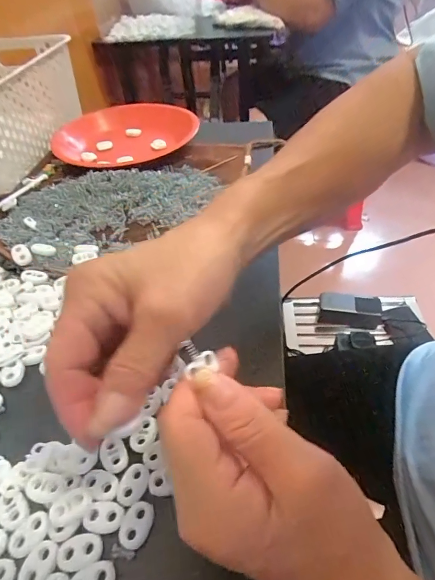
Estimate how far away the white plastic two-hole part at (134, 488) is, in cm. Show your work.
Edges: (144, 465), (122, 506)
Real size: about 2.7 cm
Size in pixels = sqrt((144 - 122)^2 + (506 - 465)^2) = 47 px
Focal length: about 360 px
Distance from the camera = focal length * real size / size in pixels = 360 * 2.7 / 47 = 20.7 cm
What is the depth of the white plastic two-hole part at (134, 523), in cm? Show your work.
Edges: (145, 501), (126, 549)
Real size: about 2.8 cm
Size in pixels = sqrt((145 - 126)^2 + (549 - 501)^2) = 52 px
Distance from the camera = focal length * real size / size in pixels = 360 * 2.8 / 52 = 19.4 cm
